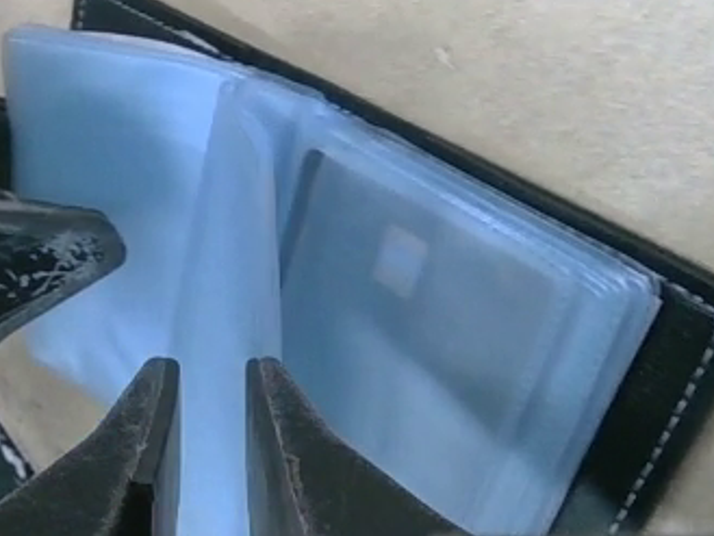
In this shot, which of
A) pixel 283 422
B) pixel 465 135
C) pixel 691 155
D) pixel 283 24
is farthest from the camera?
pixel 283 24

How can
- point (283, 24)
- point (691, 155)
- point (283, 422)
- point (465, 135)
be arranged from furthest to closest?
point (283, 24), point (465, 135), point (691, 155), point (283, 422)

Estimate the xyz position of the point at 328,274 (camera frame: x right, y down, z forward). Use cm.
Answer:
(-0.6, 0.1, 17.7)

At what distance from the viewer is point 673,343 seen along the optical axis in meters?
0.140

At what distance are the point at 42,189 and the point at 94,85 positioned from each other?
0.095 ft

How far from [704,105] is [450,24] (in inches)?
1.69

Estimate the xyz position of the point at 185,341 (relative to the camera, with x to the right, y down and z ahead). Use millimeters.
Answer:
(-38, 16, 204)

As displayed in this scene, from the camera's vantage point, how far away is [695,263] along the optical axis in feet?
0.462

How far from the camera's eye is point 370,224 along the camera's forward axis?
16.9cm

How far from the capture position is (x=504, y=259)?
15.3 centimetres

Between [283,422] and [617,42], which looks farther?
[617,42]

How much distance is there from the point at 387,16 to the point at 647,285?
0.064 meters

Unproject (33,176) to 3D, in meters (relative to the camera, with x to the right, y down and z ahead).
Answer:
(-0.071, -0.020, 0.200)

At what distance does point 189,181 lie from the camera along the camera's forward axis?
0.188 meters

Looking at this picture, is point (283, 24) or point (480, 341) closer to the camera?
point (480, 341)

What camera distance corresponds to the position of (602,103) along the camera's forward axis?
14.5 centimetres

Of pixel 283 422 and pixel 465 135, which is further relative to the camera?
pixel 465 135

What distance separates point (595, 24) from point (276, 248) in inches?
2.81

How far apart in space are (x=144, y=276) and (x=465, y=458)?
0.082m

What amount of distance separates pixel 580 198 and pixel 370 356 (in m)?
0.048

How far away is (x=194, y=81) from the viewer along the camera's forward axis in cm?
18.0

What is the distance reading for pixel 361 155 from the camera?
16.7 cm

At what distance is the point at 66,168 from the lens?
19.8cm
